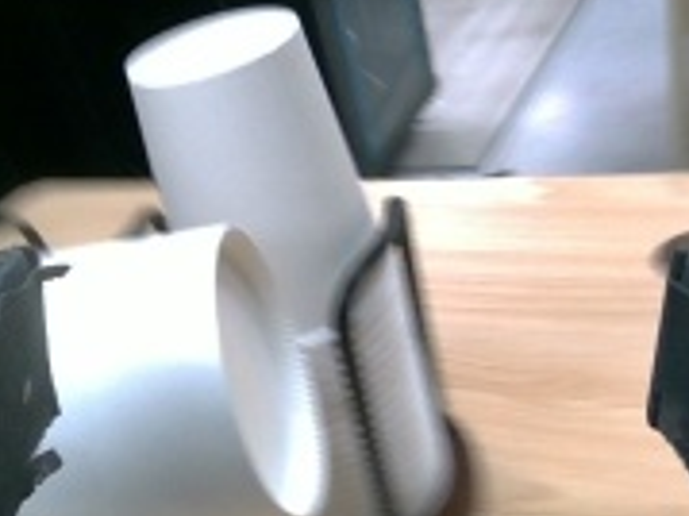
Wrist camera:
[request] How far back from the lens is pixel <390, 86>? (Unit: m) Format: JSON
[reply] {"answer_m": 2.04}
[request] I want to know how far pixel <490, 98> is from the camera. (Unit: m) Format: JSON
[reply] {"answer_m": 2.26}
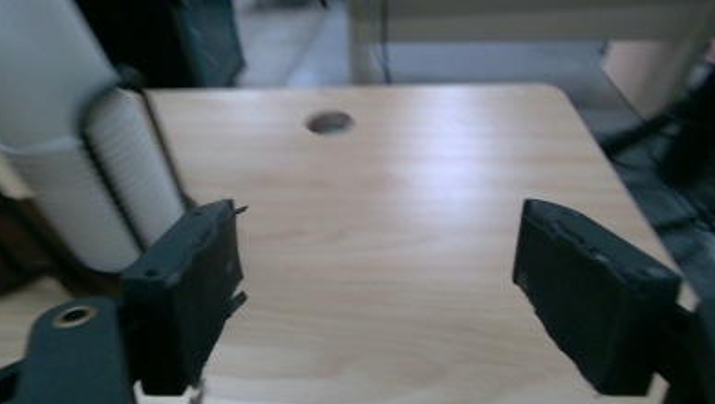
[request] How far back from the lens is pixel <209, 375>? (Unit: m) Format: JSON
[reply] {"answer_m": 0.22}
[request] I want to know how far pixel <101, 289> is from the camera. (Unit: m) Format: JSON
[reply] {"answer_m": 0.25}
